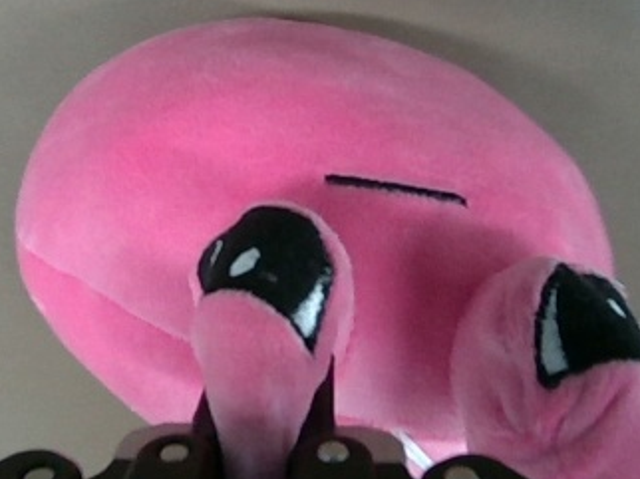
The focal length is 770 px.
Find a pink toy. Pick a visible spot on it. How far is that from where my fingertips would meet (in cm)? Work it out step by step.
Where the fingertips would meet: pixel (271, 425), depth ~ 16.4 cm
Pink toy: pixel (364, 255), depth ~ 19.0 cm
Ahead = object depth - fingertip depth = 19.0 - 16.4 = 2.6 cm
Right of the fingertips ~ 2.1 cm
Down from the fingertips ~ -3.2 cm
Total distance = sqrt(ahead**2 + right**2 + down**2) = sqrt(2.6**2 + 2.1**2 + (-3.2)**2) = 4.6 cm
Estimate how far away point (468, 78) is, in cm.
26.2
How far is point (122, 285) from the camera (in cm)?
20.0
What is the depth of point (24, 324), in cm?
33.1
